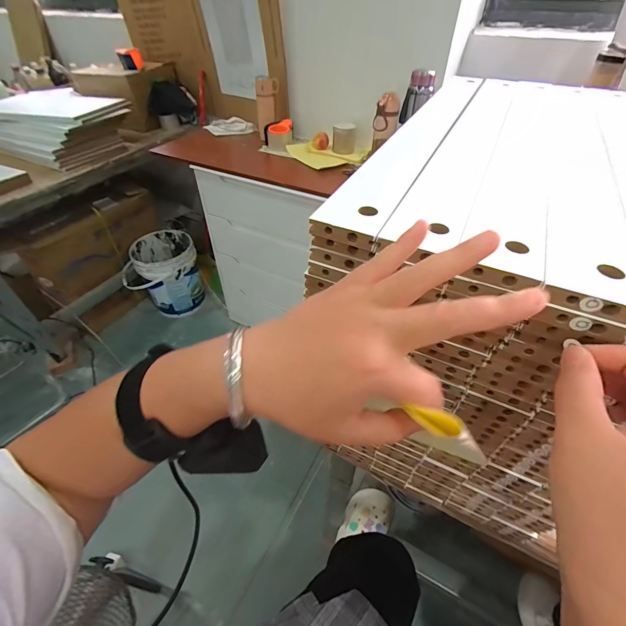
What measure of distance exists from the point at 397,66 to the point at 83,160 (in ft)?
3.97

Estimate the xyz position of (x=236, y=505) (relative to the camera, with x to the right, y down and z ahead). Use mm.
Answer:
(-269, 674, 1177)

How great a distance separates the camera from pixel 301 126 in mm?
1340

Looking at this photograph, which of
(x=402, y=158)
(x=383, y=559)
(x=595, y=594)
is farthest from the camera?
(x=383, y=559)

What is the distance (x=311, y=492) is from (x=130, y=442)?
1186 millimetres

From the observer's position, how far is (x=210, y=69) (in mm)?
1532

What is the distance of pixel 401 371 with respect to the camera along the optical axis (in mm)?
163

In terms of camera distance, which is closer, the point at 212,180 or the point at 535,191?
the point at 535,191

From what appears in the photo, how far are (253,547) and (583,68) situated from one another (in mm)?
1910

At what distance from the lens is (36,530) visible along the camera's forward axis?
0.21 metres

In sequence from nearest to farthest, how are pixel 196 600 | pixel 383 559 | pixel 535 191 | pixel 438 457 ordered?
pixel 535 191, pixel 438 457, pixel 383 559, pixel 196 600

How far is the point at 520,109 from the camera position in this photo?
449 millimetres

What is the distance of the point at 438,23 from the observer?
3.772ft

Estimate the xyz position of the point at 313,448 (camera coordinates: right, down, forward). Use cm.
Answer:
(0.1, 54.0, 134.0)

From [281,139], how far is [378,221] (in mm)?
1194

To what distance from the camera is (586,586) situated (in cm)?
15.8

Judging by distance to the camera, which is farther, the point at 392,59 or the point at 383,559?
the point at 392,59

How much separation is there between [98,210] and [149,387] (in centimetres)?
160.4

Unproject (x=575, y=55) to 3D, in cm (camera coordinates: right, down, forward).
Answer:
(85.2, -83.6, 108.9)

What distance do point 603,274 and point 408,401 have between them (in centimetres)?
14.1

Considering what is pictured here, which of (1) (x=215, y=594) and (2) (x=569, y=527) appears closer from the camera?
(2) (x=569, y=527)

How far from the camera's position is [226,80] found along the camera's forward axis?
4.903ft

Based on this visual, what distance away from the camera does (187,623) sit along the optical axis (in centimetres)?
100.6
